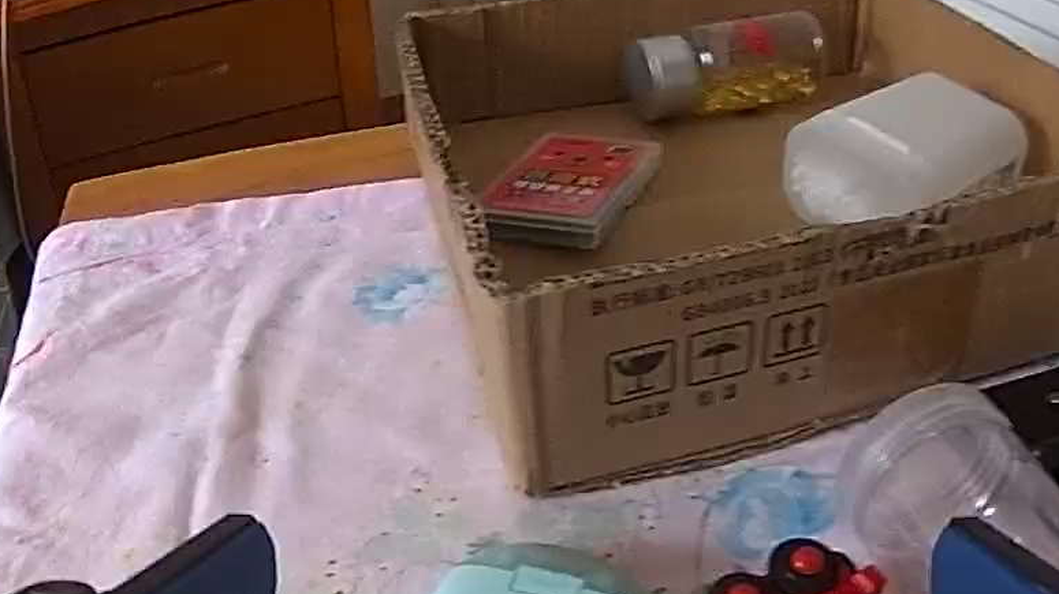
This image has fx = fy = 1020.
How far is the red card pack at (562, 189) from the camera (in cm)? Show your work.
Actual size ~ 5.8 cm
Edges: (492, 184), (637, 195)
Apparent size = sqrt((637 - 492)**2 + (195 - 184)**2) = 145 px
Distance from the camera = focal length * actual size / apparent size = 1020 * 5.8 / 145 = 40.8 cm
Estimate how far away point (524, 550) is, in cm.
26.5
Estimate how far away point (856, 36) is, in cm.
54.0
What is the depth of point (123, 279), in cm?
40.9
